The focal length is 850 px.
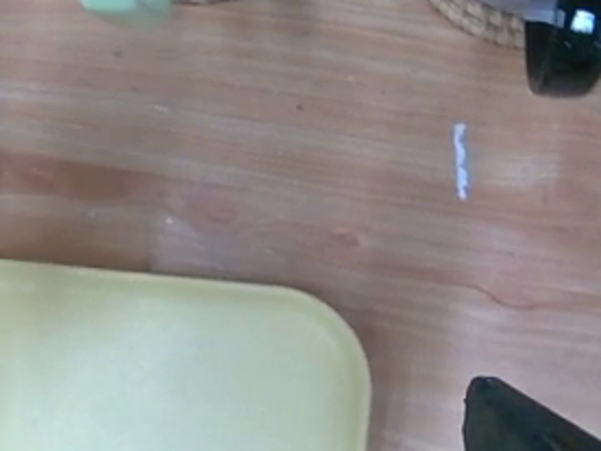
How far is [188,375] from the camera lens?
29.7cm

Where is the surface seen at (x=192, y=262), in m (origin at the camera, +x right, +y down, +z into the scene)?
(-0.039, 0.014, 0.303)

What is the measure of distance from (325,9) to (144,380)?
5.77 inches

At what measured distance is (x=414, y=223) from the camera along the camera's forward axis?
0.972 ft

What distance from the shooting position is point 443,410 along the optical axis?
289mm

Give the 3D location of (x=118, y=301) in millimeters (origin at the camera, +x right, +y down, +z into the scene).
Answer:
(-66, 28, 303)

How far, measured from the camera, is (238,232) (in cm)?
30.2

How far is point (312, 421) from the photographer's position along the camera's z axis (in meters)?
0.291

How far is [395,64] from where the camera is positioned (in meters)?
0.302

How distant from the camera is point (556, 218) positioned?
0.292 metres

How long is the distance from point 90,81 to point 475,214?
0.482 ft

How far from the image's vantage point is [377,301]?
29.5 cm

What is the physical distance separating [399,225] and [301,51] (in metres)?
0.071

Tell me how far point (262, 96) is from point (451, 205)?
0.077 m

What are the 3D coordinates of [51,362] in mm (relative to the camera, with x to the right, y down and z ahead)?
(-91, 50, 302)

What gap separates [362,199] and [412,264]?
2.9 cm

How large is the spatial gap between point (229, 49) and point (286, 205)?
60 millimetres

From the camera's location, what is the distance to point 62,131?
0.312 m
